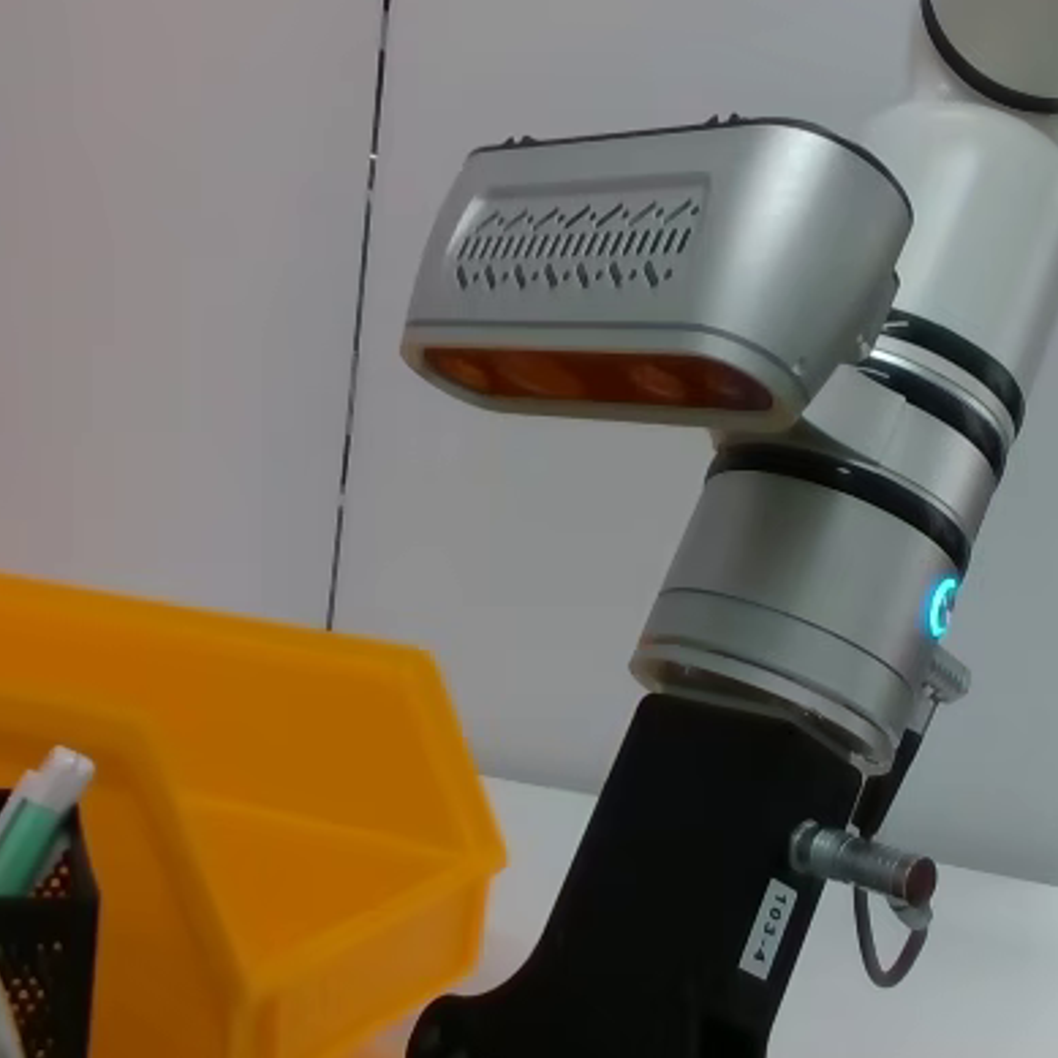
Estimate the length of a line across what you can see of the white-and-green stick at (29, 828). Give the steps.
Physical size ≈ 1.4 cm
Edge pixels: (1, 813), (61, 846)
Size in pixels = √((61 − 1)² + (846 − 813)²) = 68 px
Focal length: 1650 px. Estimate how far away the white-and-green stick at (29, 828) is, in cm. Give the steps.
Distance = focal length × physical size / size in pixels = 1650 × 1.4 / 68 = 34.0 cm
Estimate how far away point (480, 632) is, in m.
0.880
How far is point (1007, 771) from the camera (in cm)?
82.3
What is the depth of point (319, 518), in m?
0.886
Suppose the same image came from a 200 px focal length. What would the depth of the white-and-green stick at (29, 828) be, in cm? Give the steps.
Distance = focal length × physical size / size in pixels = 200 × 1.4 / 68 = 4.1 cm
